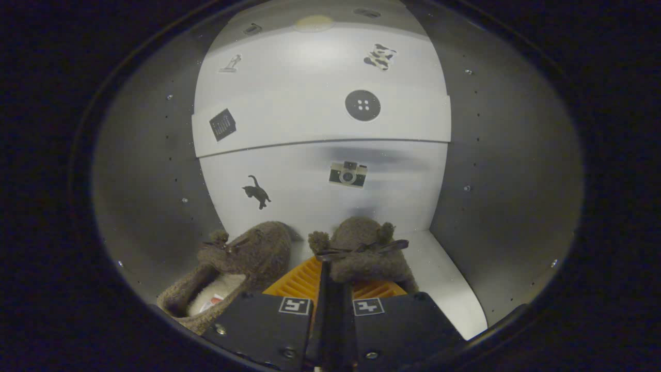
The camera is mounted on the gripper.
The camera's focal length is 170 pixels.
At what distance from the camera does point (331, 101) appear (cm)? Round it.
16 cm
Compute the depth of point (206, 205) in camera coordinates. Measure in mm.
204 mm
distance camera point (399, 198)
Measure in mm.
217 mm
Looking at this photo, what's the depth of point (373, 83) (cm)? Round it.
15 cm
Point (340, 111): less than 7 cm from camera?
No
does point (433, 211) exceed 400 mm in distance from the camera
No
